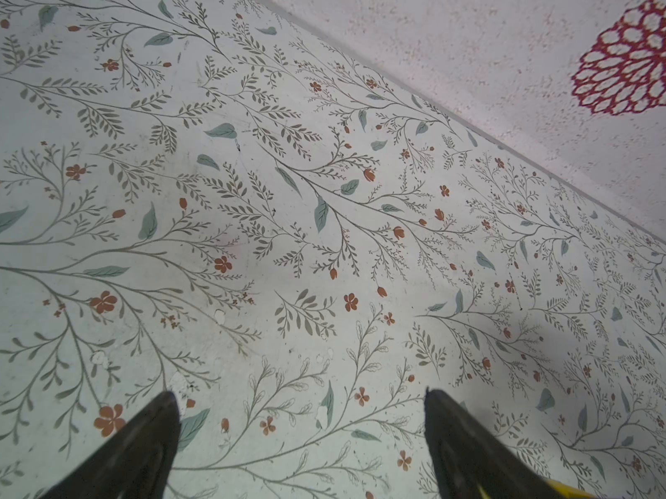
<question>I'd like the distance from the camera to the point at (254, 380).</question>
<answer>roughly 22.4 centimeters</answer>
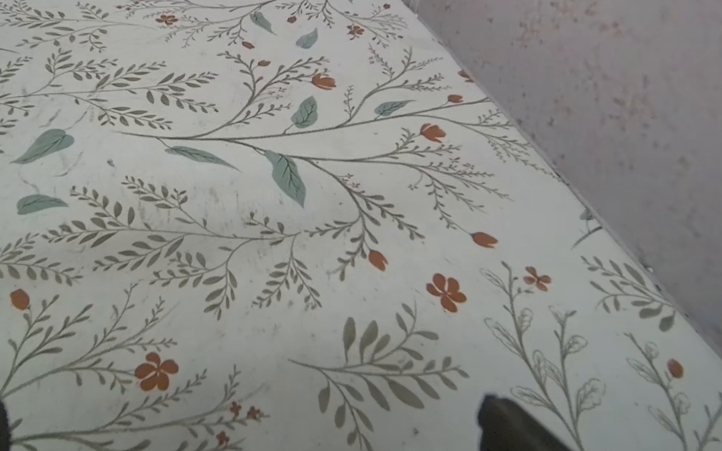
<question>I'd like the distance from the camera to the point at (595, 153).</question>
<answer>roughly 36.4 centimeters</answer>
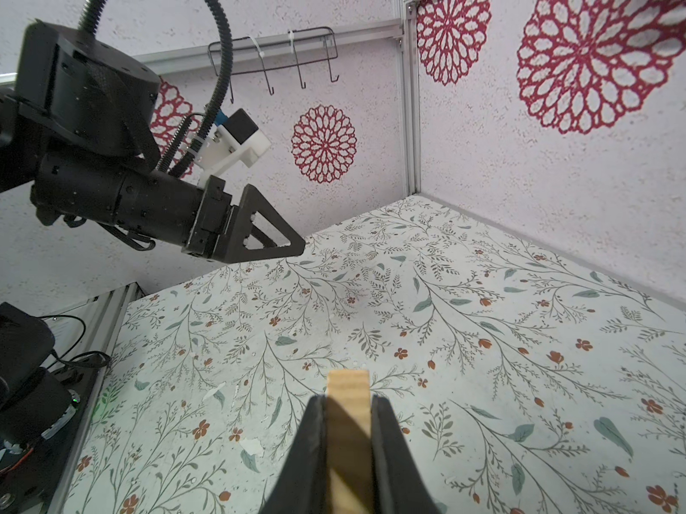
<question>I'd like the distance from the camera to the point at (575, 480).</question>
<answer>roughly 23.9 centimeters</answer>
